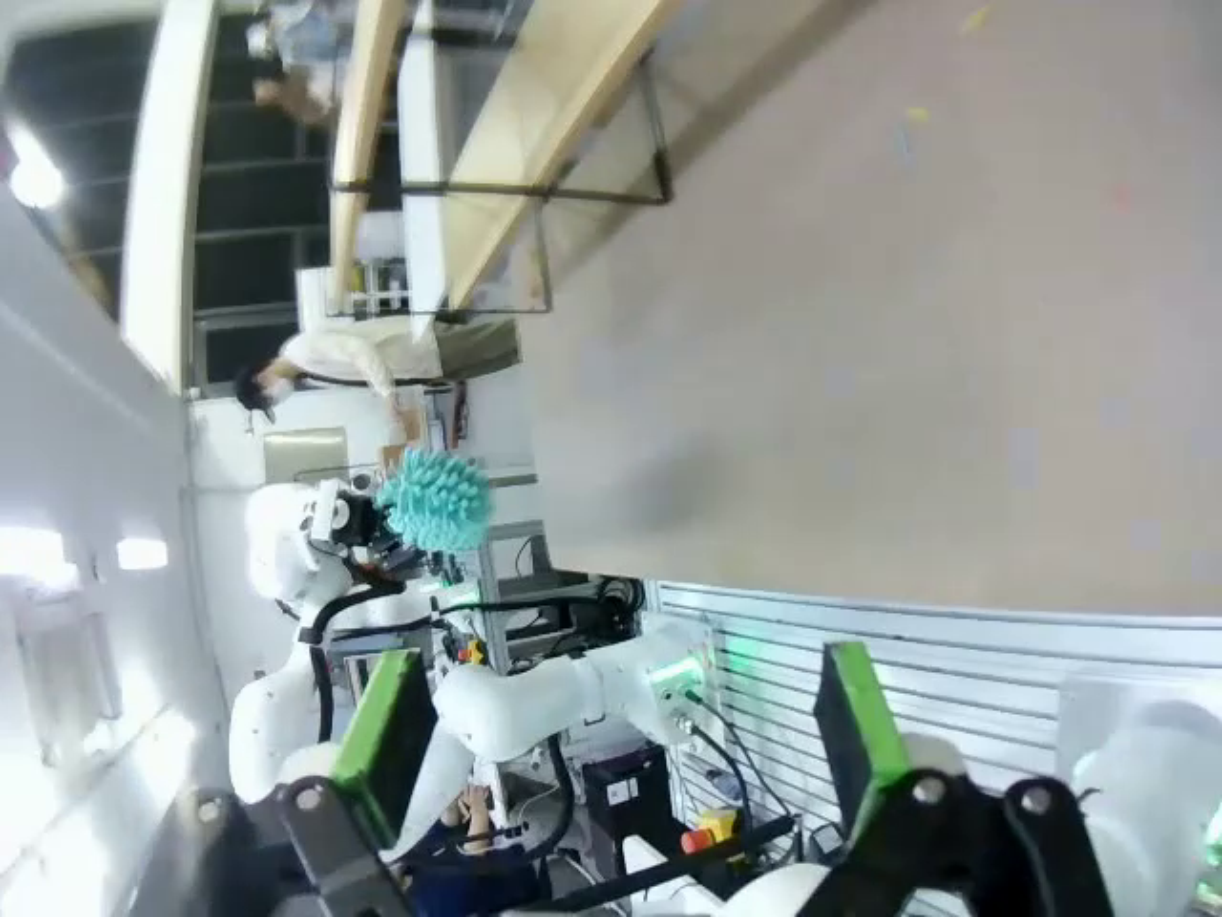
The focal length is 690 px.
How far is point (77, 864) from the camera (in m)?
1.786
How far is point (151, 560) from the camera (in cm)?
370.8
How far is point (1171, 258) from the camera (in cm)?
26.9
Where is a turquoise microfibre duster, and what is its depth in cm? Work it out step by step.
Location: (440, 497)
Opposite edges: (419, 548), (450, 455)
Span in the image = √((450 - 419)² + (548 - 455)²) = 98 px
Actual span ≈ 10.6 cm
Depth = focal length × actual span / span in the image = 690 × 10.6 / 98 = 74.6 cm
